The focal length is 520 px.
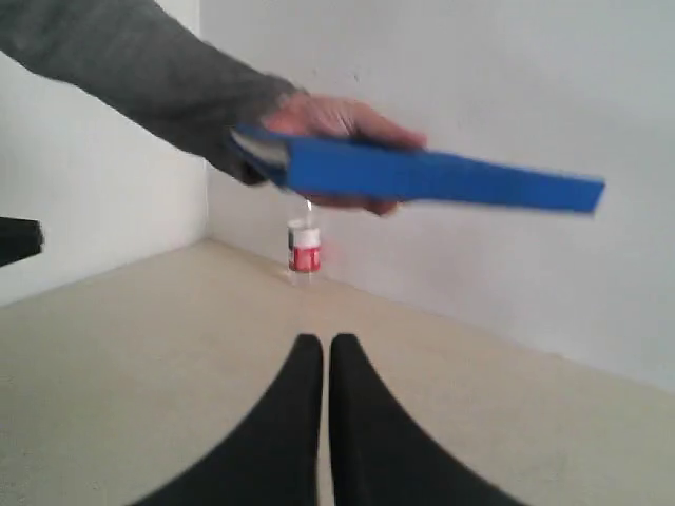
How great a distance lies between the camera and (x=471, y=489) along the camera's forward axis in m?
0.063

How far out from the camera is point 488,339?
83.2cm

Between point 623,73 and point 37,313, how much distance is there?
99.7 cm

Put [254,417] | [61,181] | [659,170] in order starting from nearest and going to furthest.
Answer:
[254,417] < [659,170] < [61,181]

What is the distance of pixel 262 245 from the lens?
1.174 metres

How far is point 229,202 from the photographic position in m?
1.209

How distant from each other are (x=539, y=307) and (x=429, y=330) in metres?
0.178

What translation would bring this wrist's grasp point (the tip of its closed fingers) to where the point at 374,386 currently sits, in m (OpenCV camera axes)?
(0.007, -0.005, -0.028)

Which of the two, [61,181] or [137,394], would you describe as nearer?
[137,394]

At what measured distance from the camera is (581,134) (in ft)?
2.233

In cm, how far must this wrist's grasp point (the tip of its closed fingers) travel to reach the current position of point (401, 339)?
73.6

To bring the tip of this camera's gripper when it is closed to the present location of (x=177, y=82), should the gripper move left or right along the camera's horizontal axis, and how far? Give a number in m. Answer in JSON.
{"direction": "left", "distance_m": 0.116}

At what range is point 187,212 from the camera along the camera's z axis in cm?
124.3

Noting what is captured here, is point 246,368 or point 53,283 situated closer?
point 246,368

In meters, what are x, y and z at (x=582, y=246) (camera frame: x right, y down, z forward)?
(0.337, 0.020, 0.716)

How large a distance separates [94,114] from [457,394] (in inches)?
32.91

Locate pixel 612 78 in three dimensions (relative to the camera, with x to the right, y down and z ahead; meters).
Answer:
(0.339, -0.188, 0.644)

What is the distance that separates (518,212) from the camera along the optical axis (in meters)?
0.758

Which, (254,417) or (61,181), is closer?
(254,417)

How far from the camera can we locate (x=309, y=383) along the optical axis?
9.2 cm

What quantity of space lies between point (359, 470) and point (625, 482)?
0.609 metres

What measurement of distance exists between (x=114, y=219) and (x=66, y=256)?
118 millimetres

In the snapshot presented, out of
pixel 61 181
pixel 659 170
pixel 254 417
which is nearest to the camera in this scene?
pixel 254 417

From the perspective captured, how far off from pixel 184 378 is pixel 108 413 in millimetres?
106

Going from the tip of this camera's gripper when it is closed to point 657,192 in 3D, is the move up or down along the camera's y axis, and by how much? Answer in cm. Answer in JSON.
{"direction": "up", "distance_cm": 8.0}

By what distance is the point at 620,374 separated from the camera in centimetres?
73.1

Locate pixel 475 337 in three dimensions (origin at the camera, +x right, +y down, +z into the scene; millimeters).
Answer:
(224, 171, 840)
